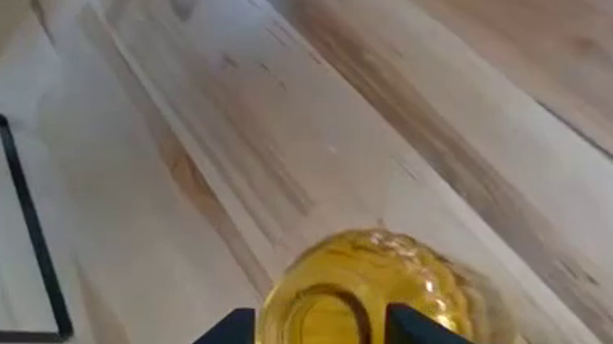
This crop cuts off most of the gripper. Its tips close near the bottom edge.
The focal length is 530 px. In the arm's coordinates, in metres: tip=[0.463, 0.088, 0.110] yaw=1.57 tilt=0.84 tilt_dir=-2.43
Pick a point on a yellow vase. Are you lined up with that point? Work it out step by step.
Yellow vase: at (369, 269)
Going straight down, the gripper lands at: (357, 332)
Gap right in the picture ≈ 0.001 m
Gap up in the picture ≈ 0.016 m
Picture right, in the arm's axes = (cos(yaw), sin(yaw)) = (cos(1.57), sin(1.57)) = (0.001, 1.000)
Picture up, in the arm's axes = (-sin(yaw), cos(yaw)) = (-1.000, 0.001)
Move = gap right × picture right + gap up × picture up = 0.001 × (0.001, 1.000) + 0.016 × (-1.000, 0.001) = (-0.016, 0.001) m
Target = tip + move = (0.463, 0.088) + (-0.016, 0.001) = (0.447, 0.089) m
Length of the move = √((-0.016)² + 0.001²) = 0.016 m
Lined up (within 0.02 m)? 0.016 < 0.02, so yes
